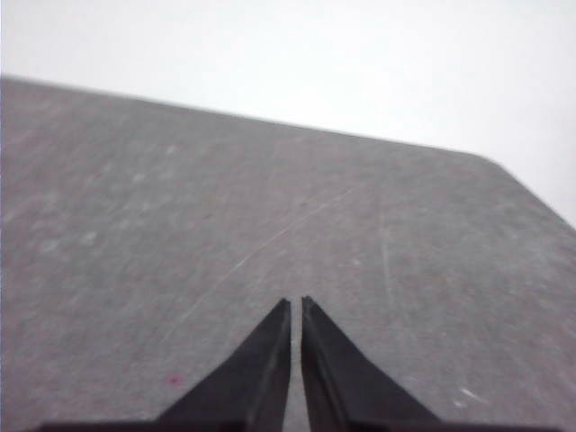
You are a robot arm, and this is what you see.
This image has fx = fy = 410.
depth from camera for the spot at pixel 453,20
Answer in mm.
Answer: 625 millimeters
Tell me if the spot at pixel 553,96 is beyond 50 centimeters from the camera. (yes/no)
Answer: yes
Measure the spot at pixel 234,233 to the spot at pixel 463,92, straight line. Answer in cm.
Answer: 49.8 centimeters
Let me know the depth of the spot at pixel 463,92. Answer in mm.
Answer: 681 millimeters
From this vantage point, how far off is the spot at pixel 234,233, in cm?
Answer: 39.0 centimeters
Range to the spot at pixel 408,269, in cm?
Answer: 39.2 centimeters
